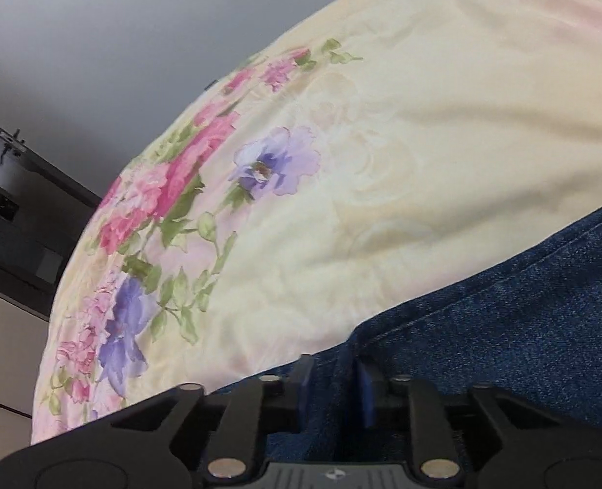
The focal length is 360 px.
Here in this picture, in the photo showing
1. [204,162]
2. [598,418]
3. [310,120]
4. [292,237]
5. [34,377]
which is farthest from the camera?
[34,377]

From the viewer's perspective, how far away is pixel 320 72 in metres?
0.33

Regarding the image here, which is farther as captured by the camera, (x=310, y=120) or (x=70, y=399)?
(x=70, y=399)

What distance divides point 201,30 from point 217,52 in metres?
0.15

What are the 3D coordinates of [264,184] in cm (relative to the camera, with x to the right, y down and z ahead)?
(-2.8, -4.6, 27.5)

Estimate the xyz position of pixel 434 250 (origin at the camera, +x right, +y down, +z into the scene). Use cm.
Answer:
(6.3, 0.2, 16.6)

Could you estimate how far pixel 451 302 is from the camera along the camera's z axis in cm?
13.8

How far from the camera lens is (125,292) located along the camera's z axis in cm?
33.5

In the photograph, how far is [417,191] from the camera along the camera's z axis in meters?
0.19

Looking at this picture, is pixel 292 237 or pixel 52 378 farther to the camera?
pixel 52 378

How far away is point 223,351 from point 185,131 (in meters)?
0.38

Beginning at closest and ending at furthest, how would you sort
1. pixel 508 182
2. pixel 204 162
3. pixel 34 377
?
pixel 508 182 < pixel 204 162 < pixel 34 377

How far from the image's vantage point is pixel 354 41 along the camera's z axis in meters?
0.33

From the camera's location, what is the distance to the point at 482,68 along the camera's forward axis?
203 mm

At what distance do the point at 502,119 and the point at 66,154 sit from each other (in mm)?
2503

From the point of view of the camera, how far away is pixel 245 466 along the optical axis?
0.06 metres

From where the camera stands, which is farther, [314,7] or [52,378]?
[314,7]

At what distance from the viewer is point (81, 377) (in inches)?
13.11

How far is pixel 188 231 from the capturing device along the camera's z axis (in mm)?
308

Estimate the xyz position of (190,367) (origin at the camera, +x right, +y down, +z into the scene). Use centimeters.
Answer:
(-7.6, 8.1, 22.7)

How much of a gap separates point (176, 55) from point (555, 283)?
187.1cm

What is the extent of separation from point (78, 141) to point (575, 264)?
244.3 cm

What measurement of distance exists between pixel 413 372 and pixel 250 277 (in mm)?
127
